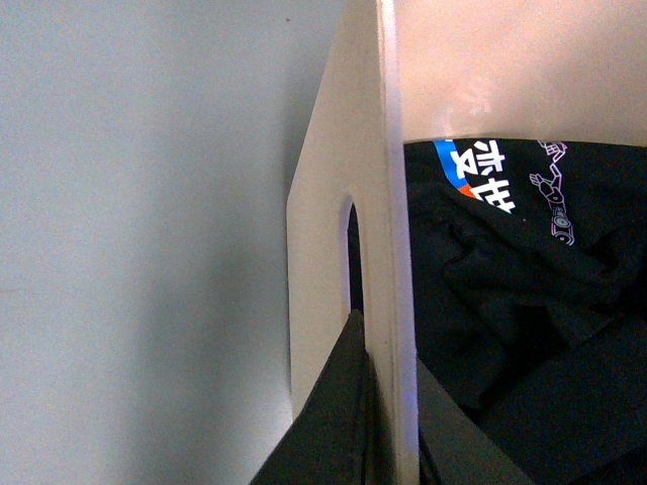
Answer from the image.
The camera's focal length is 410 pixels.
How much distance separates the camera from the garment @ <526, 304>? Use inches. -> 9.6 inches
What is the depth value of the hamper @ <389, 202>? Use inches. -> 2.6 inches
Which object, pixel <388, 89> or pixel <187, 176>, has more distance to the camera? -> pixel <187, 176>
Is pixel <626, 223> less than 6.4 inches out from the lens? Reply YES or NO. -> NO
